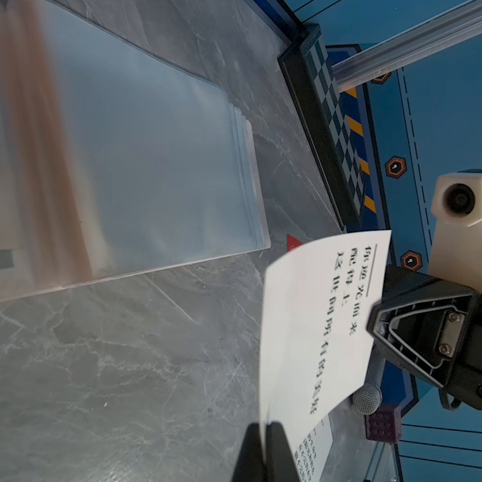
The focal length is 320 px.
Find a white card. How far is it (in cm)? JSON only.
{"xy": [323, 284], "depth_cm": 13.6}
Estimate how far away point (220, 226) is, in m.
0.29
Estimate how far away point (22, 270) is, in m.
0.15
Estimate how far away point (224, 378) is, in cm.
29.0
